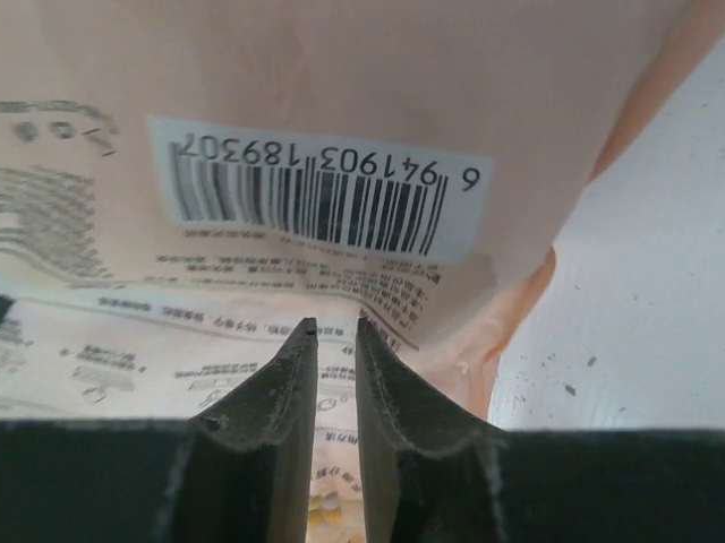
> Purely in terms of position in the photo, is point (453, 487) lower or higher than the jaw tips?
Lower.
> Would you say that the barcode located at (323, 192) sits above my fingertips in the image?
Yes.
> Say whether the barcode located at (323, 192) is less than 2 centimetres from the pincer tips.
No.
